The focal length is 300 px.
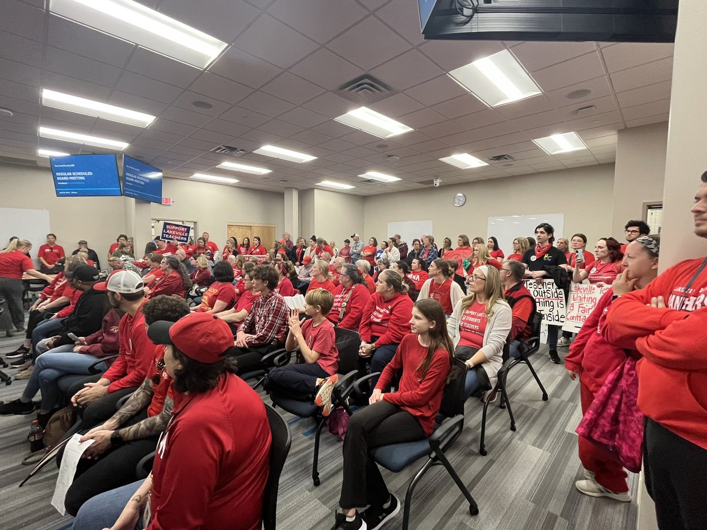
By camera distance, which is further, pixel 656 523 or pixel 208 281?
pixel 208 281

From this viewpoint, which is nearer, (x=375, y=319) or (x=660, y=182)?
(x=375, y=319)

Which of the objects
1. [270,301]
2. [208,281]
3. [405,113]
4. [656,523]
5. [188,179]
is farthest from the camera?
[188,179]

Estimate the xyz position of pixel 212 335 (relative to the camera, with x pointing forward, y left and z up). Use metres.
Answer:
(1.15, 0.54, -0.27)

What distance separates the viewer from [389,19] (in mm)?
2740

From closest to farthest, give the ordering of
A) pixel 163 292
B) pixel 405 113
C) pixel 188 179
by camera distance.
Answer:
pixel 163 292
pixel 405 113
pixel 188 179

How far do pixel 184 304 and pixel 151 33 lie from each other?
3067 millimetres

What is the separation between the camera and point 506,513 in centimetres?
172

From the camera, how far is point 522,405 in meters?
2.84

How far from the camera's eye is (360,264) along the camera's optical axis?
183 inches

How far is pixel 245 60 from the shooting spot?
3.43 meters

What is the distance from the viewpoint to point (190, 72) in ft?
12.0

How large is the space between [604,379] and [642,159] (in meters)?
5.62

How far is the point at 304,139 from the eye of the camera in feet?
19.7

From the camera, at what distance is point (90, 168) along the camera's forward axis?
6246mm

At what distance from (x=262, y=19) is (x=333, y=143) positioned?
11.5 ft

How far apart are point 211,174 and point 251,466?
9749 millimetres

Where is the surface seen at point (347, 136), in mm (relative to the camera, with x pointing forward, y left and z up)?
(5852, 109, 2498)

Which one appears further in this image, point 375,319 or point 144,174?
point 144,174

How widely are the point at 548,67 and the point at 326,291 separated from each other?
365 cm

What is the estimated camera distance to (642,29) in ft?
5.05

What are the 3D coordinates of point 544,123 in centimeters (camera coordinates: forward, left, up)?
(512, -326, 241)

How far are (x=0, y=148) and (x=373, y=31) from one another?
859cm
